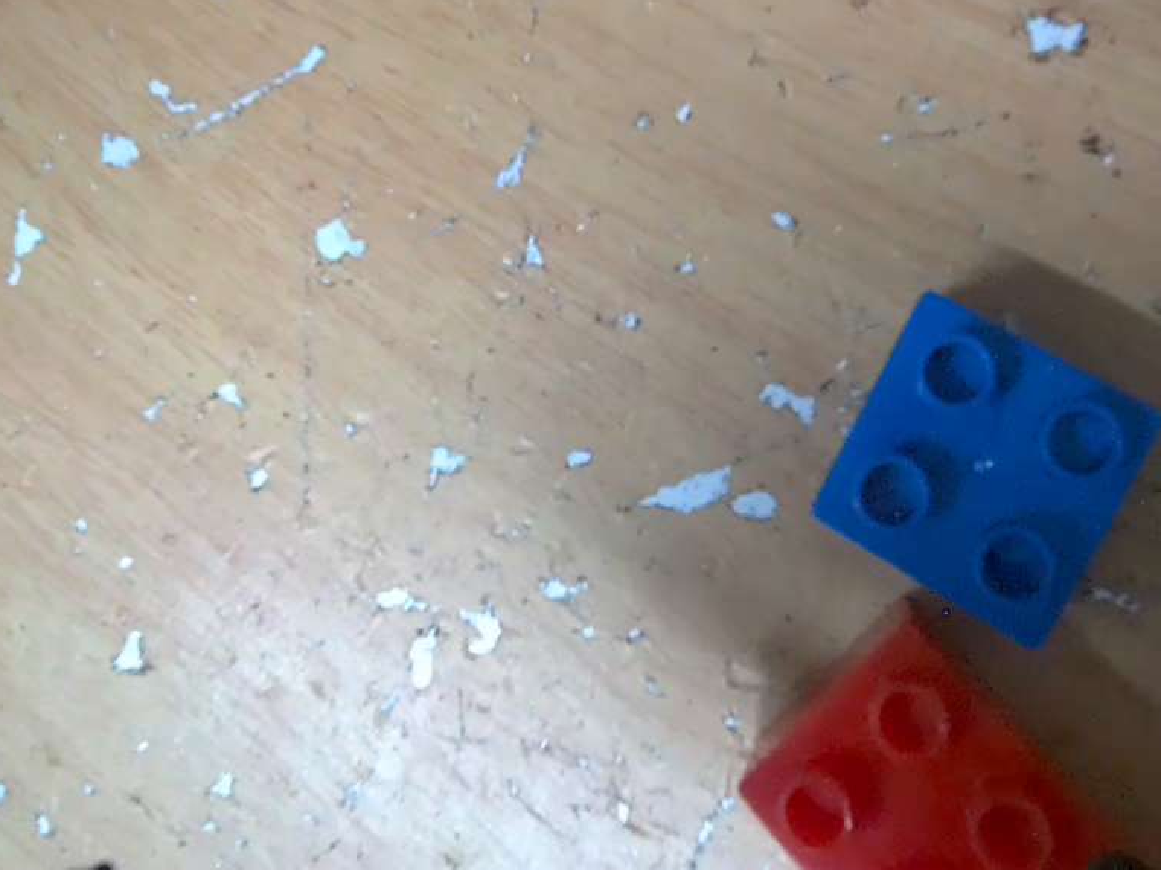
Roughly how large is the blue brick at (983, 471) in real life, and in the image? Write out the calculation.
Actual size ≈ 3.1 cm
Endpoints: (923, 585), (1047, 354)
Size in the image = √((1047 − 923)² + (585 − 354)²) = 262 px
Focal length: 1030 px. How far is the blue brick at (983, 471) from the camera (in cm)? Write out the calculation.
Distance from the camera = focal length × actual size / size in the image = 1030 × 3.1 / 262 = 12.2 cm
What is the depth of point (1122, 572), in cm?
14.1
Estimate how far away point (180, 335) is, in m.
0.186
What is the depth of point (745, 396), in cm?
15.7
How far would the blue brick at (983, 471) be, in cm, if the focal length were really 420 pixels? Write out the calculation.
Distance from the camera = focal length × actual size / size in the image = 420 × 3.1 / 262 = 5.0 cm
